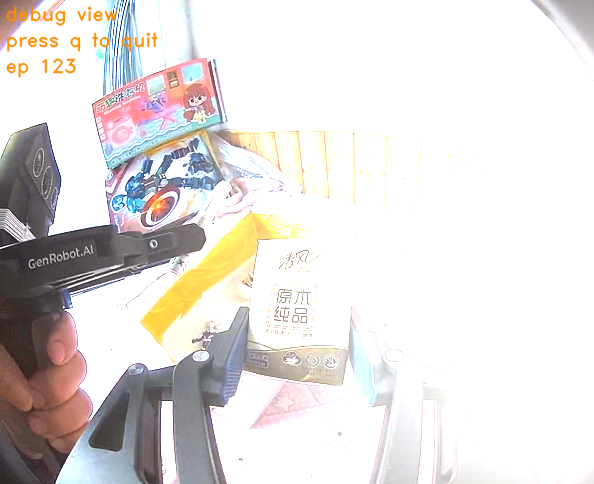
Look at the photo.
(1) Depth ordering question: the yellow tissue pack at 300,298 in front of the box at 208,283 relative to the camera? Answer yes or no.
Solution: Yes
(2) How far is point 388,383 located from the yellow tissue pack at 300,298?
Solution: My estimate is 5.6 cm.
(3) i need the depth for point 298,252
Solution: Maybe 11.7 cm.
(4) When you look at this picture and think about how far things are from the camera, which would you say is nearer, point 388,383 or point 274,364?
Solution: Looks like point 388,383.
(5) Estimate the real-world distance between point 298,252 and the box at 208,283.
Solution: About 33.7 cm, straight-line.
